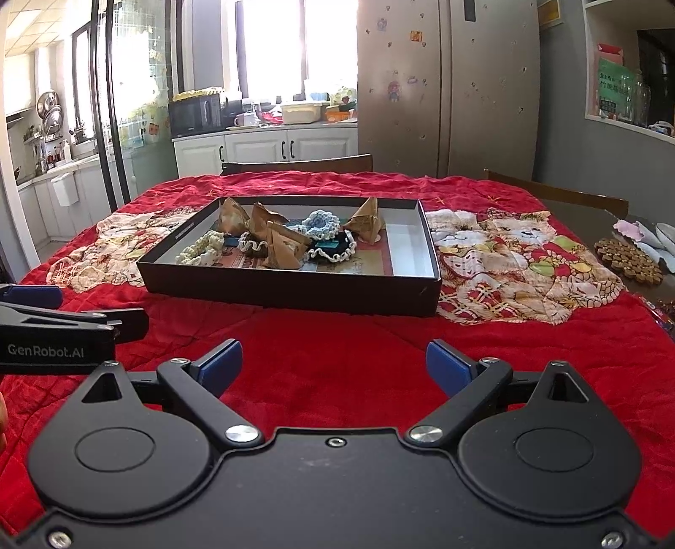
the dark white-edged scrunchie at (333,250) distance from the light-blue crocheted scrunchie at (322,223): 59 millimeters
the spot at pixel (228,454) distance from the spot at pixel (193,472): 9 millimeters
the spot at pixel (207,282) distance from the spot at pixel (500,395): 284 millimeters
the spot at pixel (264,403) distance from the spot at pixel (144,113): 2376 millimeters
